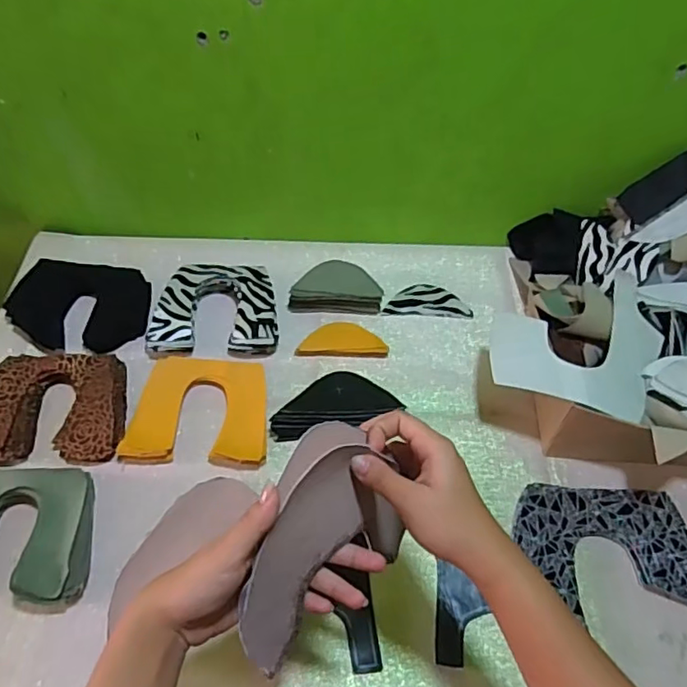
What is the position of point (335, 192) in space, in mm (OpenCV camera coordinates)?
(-11, -204, 776)

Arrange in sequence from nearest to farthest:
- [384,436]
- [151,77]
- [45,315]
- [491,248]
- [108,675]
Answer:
[108,675]
[384,436]
[151,77]
[45,315]
[491,248]

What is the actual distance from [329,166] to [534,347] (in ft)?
1.13

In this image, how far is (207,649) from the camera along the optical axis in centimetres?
53.6

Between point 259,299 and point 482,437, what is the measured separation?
1.051 ft

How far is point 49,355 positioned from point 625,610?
2.257 ft

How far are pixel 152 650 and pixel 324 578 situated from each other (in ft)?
0.40

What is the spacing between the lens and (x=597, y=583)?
0.56 metres

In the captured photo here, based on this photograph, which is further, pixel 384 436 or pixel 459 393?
pixel 459 393

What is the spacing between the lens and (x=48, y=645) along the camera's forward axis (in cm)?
54.6

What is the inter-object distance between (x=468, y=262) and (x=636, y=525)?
40.1 centimetres

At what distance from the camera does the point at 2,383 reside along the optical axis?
662mm

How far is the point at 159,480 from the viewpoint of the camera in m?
0.64

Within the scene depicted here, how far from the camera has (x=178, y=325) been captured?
0.71 metres

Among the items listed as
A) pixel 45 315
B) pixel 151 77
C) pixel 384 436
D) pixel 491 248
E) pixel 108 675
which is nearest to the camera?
pixel 108 675

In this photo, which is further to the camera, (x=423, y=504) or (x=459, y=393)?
(x=459, y=393)

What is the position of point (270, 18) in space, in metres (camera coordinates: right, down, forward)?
(-0.075, -0.336, 0.595)

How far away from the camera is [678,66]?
2.052ft

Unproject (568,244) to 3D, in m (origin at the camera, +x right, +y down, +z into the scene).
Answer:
(0.297, -0.131, 0.759)

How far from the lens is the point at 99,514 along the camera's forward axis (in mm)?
620

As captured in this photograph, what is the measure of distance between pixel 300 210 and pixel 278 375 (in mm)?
251

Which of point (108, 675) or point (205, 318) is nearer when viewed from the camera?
point (108, 675)

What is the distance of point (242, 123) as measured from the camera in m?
0.70
